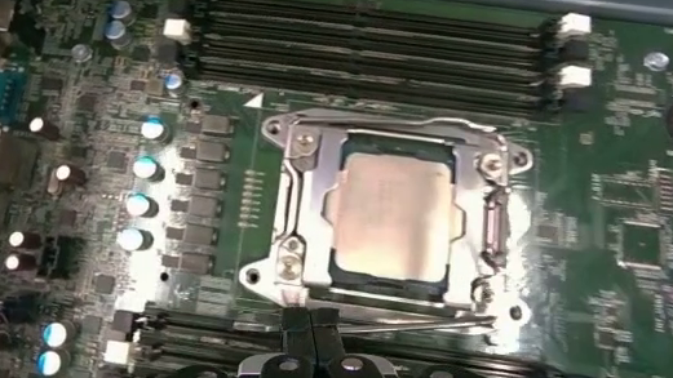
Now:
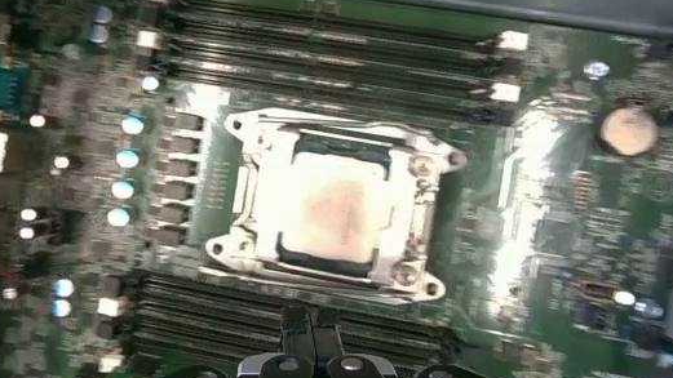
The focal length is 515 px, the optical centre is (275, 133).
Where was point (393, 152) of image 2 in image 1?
[456, 151]
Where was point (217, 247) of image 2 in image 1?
[253, 274]
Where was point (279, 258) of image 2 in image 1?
[332, 283]
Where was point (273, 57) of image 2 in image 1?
[312, 53]
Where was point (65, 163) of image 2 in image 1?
[66, 173]
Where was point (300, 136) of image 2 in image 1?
[347, 137]
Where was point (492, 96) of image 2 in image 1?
[561, 82]
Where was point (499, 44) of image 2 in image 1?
[559, 29]
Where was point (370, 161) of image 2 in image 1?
[432, 161]
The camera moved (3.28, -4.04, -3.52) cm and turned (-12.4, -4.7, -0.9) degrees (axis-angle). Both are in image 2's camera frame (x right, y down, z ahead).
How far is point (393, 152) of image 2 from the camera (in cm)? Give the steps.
Same point in image 1: (456, 151)
Lens distortion: small
With the camera's turn undone = (456, 151) rotated by (12.4, 4.7, 0.9) degrees = (509, 41)
Parallax in x = 509 - 393 = 116 px
Pixels from centre = 509 - 275 = 234 px
Depth = (focal length * move right - pixels from centre * move ahead) / parallax = (515 * 3.28 - 234 * (-3.52)) / 116 = (1689.2 - (-823.68)) / 116 = 2512.88 / 116 = 21.7 cm
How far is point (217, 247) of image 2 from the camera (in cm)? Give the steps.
Same point in image 1: (253, 274)
Lens distortion: small
With the camera's turn undone = (253, 274) rotated by (12.4, 4.7, 0.9) degrees = (294, 159)
Parallax in y = 159 - 247 = -88 px
Pixels from centre = 159 - 133 = 26 px
Depth = (focal length * move down - pixels from centre * move ahead) / parallax = (515 * (-4.04) - 26 * (-3.52)) / (-88) = (-2080.6 - (-91.52)) / (-88) = -1989.08 / (-88) = 22.6 cm
